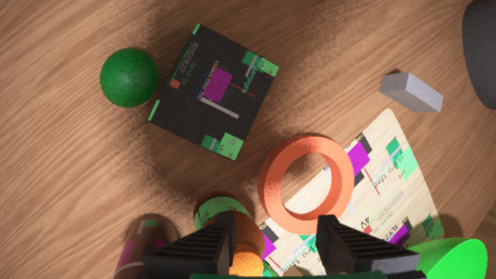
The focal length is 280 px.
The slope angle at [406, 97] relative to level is 89 degrees.
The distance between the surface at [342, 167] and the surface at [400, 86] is 122 mm.
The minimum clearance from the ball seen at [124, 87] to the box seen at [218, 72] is 5 mm.
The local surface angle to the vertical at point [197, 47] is 90 degrees.
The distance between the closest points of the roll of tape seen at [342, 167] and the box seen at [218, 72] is 34 mm.
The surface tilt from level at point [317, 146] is 0 degrees.
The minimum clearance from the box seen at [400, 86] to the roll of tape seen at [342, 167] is 101 mm.
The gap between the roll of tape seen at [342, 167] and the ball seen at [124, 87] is 133 mm.
